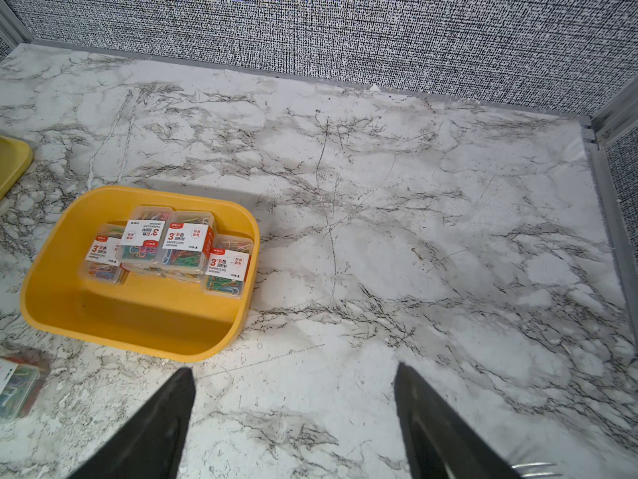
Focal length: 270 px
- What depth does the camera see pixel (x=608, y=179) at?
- 429 mm.
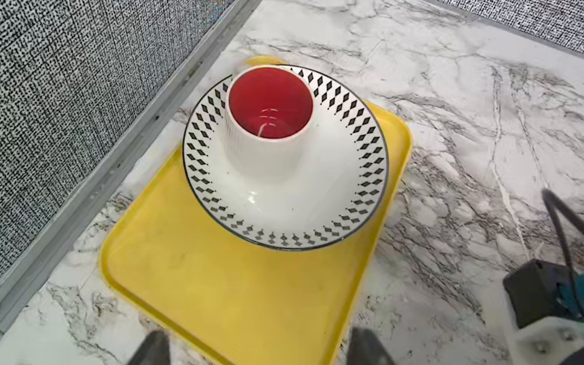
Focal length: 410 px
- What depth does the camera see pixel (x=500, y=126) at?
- 500 mm.
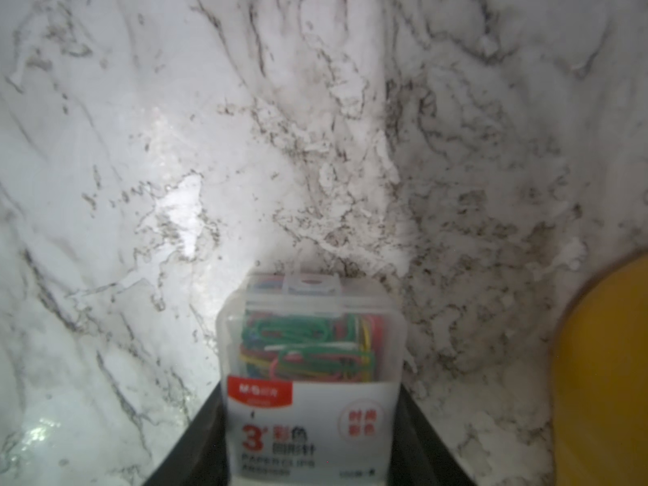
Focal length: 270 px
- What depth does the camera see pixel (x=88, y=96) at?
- 77 mm.
